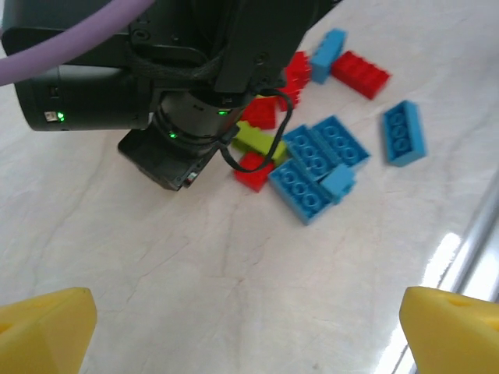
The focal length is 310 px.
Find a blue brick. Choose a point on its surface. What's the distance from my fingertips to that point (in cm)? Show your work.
Where the fingertips would meet: at (247, 303), depth ≈ 9.3 cm
Blue brick: at (402, 128), depth ≈ 32.0 cm
Ahead = object depth − fingertip depth = 32.0 − 9.3 = 22.7 cm
Right of the fingertips ≈ 16.5 cm
Down from the fingertips ≈ -9.7 cm
Total distance = √(ahead² + right² + down²) = √(22.7² + 16.5² + (-9.7)²) = 29.7 cm
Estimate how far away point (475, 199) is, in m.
0.308
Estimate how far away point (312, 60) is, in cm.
36.7
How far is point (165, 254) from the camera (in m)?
0.316
